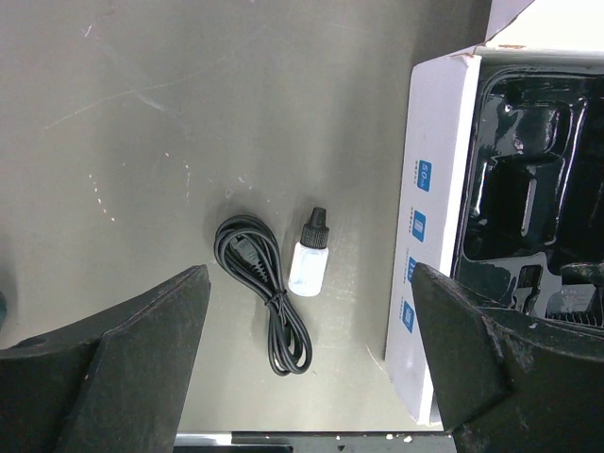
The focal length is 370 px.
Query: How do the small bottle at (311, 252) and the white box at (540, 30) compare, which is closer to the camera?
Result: the white box
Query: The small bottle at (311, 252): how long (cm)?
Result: 5.5 cm
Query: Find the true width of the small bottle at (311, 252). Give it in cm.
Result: 2.1 cm
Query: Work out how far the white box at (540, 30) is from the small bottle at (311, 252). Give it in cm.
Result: 15.2 cm
